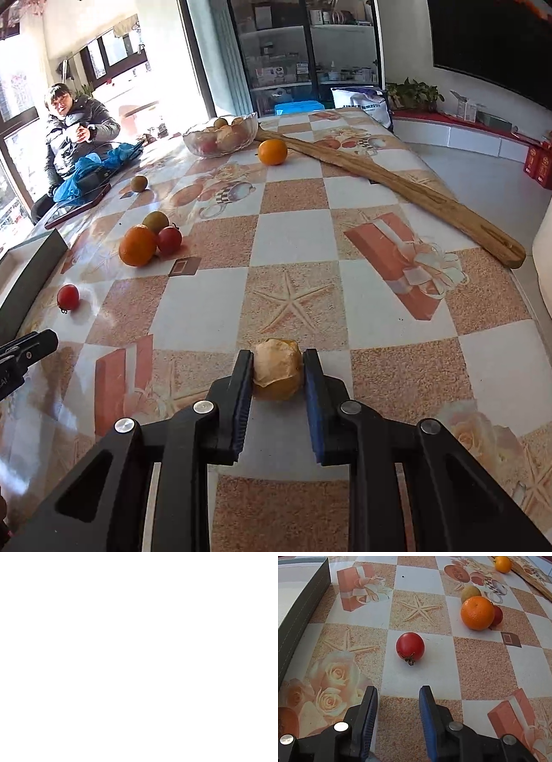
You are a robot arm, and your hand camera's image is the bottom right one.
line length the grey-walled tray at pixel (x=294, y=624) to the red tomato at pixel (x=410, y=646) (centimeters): 10.2
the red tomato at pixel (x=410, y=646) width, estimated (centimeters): 2.3
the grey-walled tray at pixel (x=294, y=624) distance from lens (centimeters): 14.3
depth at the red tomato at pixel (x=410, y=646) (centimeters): 13.9
